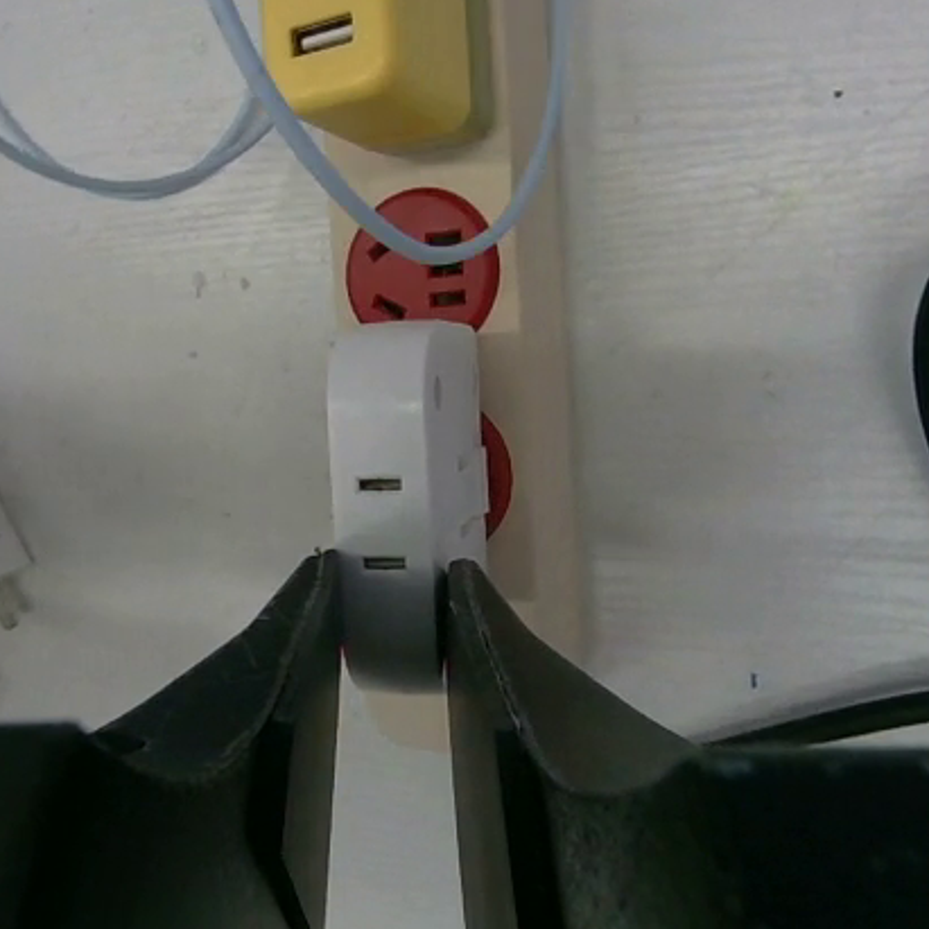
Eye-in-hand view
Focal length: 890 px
the plug along-axis offset from fingertips: 0.011m
jaw tips to the cream power strip forward along the approach axis: 0.035m
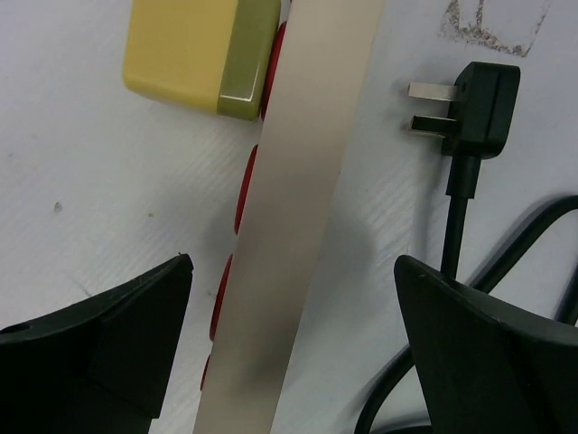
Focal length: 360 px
the yellow plug along-axis offset from fingertips: 0.030m
jaw tips to the power strip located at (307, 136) forward along the approach axis: 0.013m
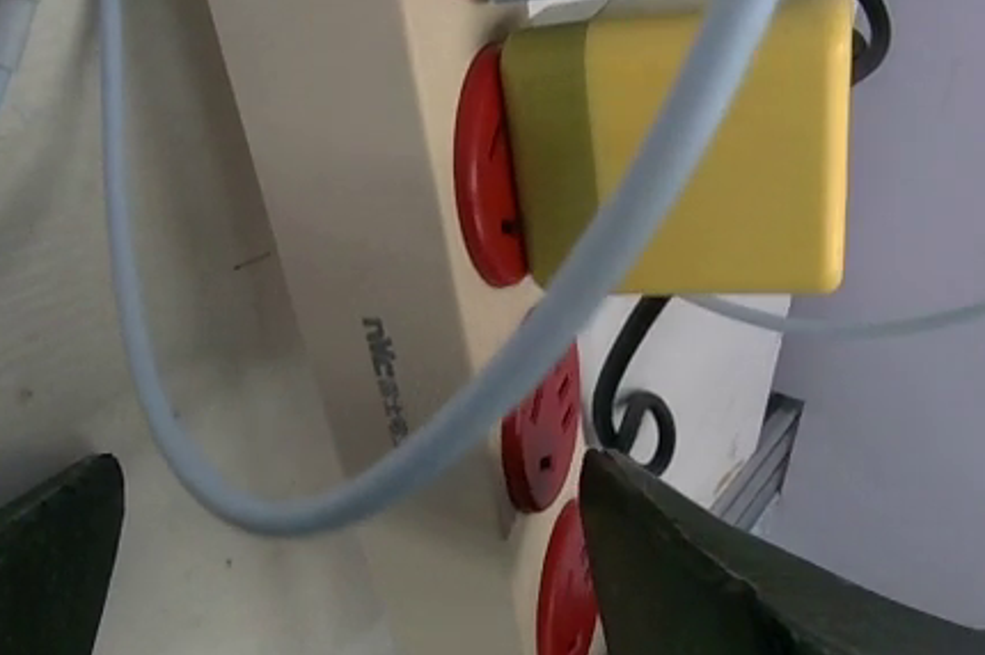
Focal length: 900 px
the yellow plug located at (773, 161) along-axis offset from fingertips: 0.009m
jaw tips to the power strip located at (308, 79) forward along the approach axis: 0.017m
